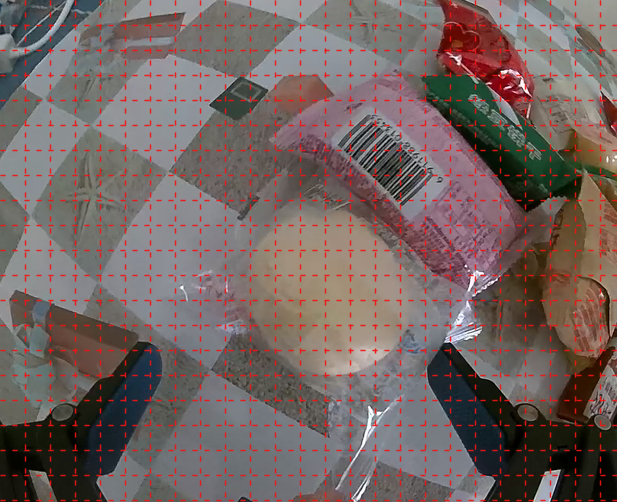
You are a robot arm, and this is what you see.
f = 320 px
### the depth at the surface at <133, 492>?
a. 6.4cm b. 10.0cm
b. 10.0cm

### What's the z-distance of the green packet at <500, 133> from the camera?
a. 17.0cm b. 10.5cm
b. 10.5cm

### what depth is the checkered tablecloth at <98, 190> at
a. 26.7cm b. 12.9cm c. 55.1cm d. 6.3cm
b. 12.9cm

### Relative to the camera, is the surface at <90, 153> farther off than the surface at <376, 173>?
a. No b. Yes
b. Yes

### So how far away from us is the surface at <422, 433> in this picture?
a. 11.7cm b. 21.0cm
a. 11.7cm

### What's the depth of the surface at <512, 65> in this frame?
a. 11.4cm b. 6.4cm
a. 11.4cm

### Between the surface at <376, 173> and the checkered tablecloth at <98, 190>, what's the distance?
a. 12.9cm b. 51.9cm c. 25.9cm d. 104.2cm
a. 12.9cm

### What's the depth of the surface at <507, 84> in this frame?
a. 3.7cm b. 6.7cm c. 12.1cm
c. 12.1cm

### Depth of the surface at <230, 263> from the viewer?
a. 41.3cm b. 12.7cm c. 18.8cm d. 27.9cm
b. 12.7cm

